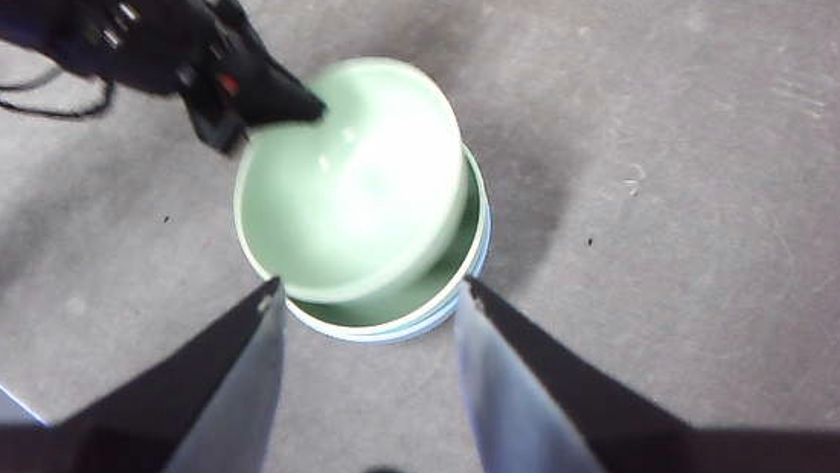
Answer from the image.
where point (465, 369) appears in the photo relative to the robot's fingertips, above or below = below
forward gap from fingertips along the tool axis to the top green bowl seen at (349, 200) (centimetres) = 23.5
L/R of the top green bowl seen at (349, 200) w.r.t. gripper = left
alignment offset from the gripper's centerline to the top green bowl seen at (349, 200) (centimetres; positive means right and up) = -1.3, -8.7
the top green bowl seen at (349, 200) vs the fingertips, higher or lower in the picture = higher
